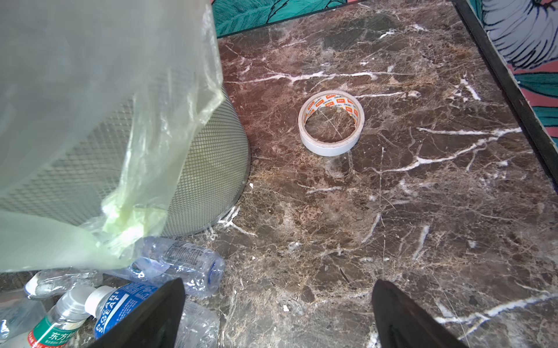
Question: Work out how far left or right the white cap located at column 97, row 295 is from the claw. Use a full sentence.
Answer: Compared with the fingertips, the white cap located at column 97, row 295 sits off to the side by 22.2 cm left.

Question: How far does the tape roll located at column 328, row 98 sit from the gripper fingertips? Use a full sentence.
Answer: Right now, the tape roll located at column 328, row 98 is 27.6 cm from the gripper tips.

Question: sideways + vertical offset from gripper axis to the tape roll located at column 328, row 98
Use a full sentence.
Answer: In the gripper frame, pointing the fingers straight at the tape roll located at column 328, row 98 calls for a shift of 8.3 cm right and 5.7 cm up.

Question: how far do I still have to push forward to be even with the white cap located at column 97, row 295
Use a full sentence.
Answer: The forward offset of the white cap located at column 97, row 295 from the gripper's fingertips along the gripper's pointing direction is 9.8 cm.

